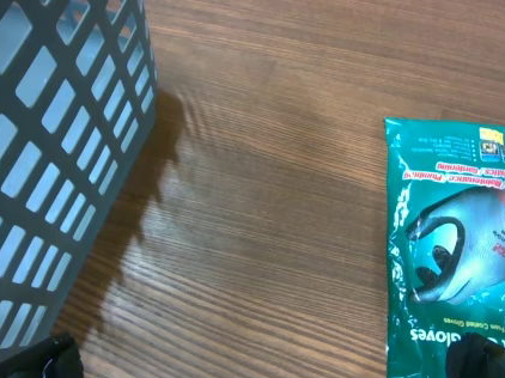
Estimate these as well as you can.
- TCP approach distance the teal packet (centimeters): 19
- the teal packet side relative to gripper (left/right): right
